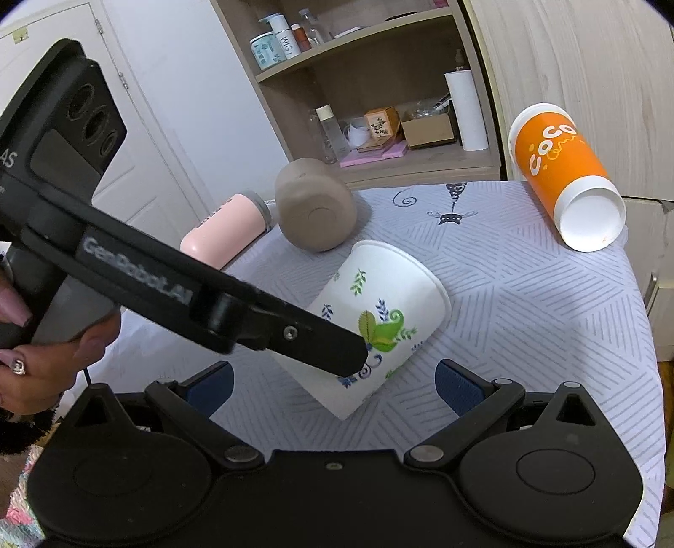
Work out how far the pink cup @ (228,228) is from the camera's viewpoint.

0.346 m

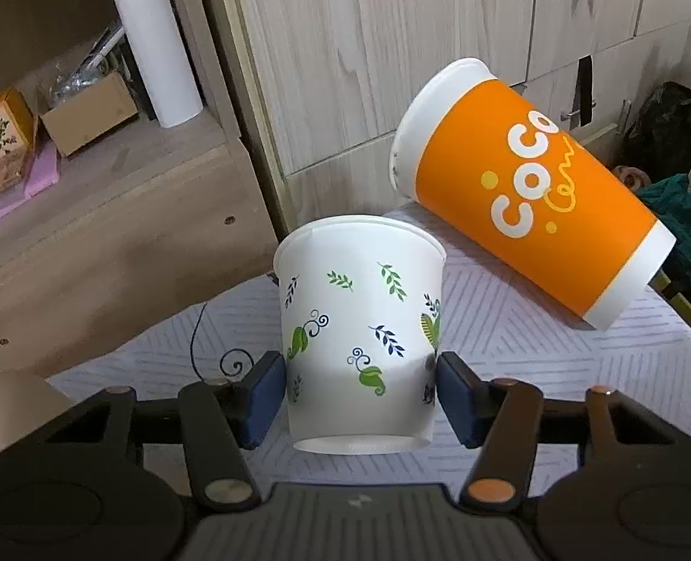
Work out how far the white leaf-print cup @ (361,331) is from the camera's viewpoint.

0.142 m

